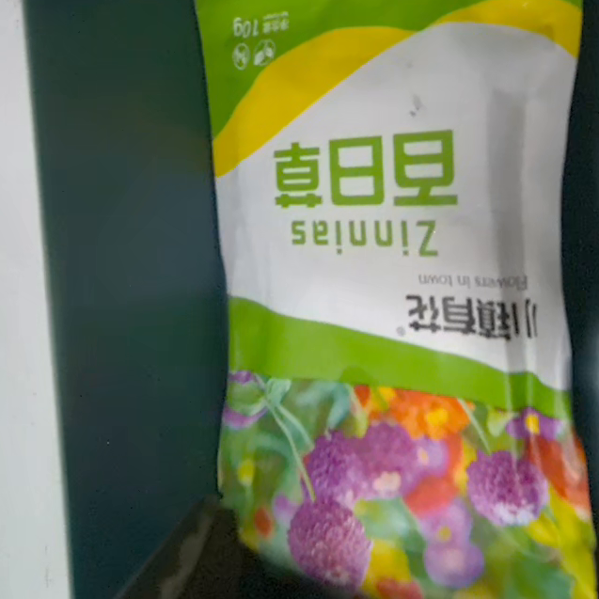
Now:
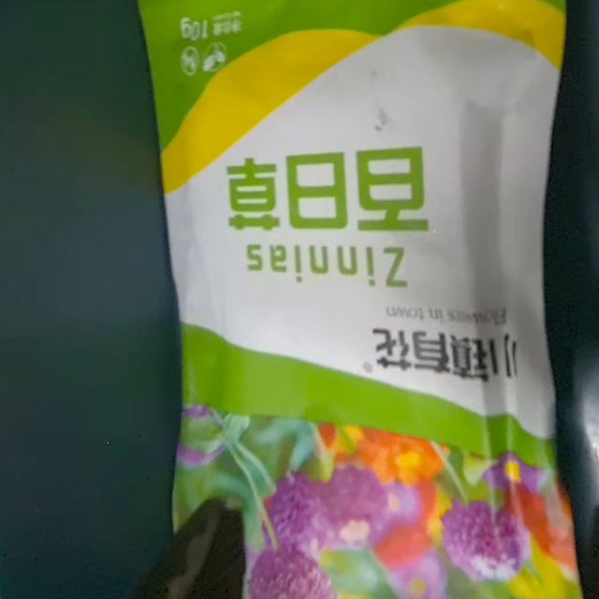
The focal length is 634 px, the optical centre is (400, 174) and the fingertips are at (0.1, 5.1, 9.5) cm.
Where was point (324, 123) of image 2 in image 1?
[364, 110]
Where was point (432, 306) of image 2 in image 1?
[460, 273]
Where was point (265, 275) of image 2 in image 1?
[308, 248]
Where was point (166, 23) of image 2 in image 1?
[220, 22]
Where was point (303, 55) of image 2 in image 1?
[345, 49]
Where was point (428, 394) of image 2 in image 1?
[455, 354]
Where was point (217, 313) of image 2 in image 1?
[263, 285]
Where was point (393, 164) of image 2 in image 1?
[426, 145]
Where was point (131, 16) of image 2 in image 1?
[188, 16]
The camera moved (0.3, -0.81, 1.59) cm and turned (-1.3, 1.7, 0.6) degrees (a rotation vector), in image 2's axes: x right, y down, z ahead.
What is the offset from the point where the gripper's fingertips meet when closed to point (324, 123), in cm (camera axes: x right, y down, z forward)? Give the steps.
Match in image 1: (364, 110)
Lens distortion: small
Without the rotation = (364, 110) rotated by (1.3, -1.7, -0.6) degrees = (344, 96)
Shift in y = 96 - 123 = -27 px
Pixels from centre = 96 - 174 = -78 px
Depth = (focal length * move down - pixels from centre * move ahead) / shift = (634 * (-0.81) - (-78) * 1.59) / (-27) = (-513.54 - (-124.02)) / (-27) = -389.52 / (-27) = 14.4 cm
Right of the camera = (x - centre x) * depth / focal length = (324 - 400) * 14.4 / 634 = -1.7 cm
Down from the camera = (y - centre y) * depth / focal length = (123 - 174) * 14.4 / 634 = -1.2 cm
From the fingertips = (right, down, depth) - fingertips = (-1.7, -1.2, 14.4) - (0.1, 5.1, 9.5) = (-1.8, -6.3, 4.9) cm
Would closing now pinch that exact spot? no
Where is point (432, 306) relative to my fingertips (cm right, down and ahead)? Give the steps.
Match in image 1: (460, 273)
Lens distortion: small
Without the rotation = (460, 273) rotated by (1.3, -1.7, -0.6) degrees = (442, 258)
Shift in y = 258 - 306 = -48 px
Pixels from centre = 258 - 174 = 84 px
Depth = (focal length * move down - pixels from centre * move ahead) / shift = (634 * (-0.81) - 84 * 1.59) / (-48) = (-513.54 - 133.56) / (-48) = -647.1 / (-48) = 13.5 cm
Right of the camera ~ 0.7 cm
Down from the camera ~ 2.6 cm
From the fingertips = (right, down, depth) - fingertips = (0.7, 2.6, 13.5) - (0.1, 5.1, 9.5) = (0.6, -2.5, 4.0) cm
Would closing now pinch that exact spot? no
